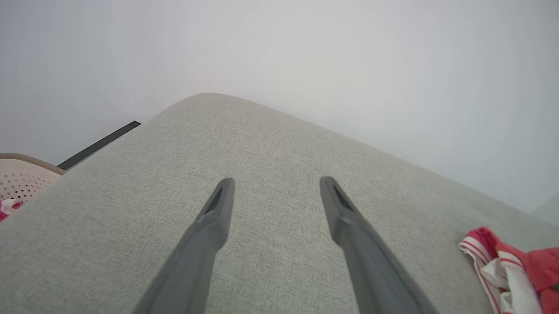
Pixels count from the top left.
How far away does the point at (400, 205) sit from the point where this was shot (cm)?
28.9 cm

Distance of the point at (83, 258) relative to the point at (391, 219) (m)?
0.316 m

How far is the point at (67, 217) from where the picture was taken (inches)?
7.0 in

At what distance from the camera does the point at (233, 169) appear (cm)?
26.9 cm

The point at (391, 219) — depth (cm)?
26.8 cm

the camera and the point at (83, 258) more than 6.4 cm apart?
Yes

